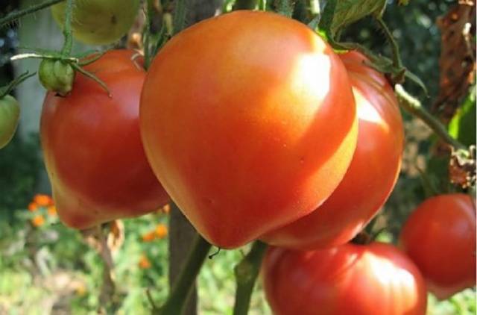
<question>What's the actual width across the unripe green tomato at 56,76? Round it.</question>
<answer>~2 centimeters</answer>
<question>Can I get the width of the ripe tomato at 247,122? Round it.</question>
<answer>~9 centimeters</answer>
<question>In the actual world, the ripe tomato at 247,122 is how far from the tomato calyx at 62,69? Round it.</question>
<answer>~11 centimeters</answer>
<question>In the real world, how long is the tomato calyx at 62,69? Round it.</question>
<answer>~5 centimeters</answer>
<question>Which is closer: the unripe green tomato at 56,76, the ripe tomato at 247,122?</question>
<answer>the ripe tomato</answer>
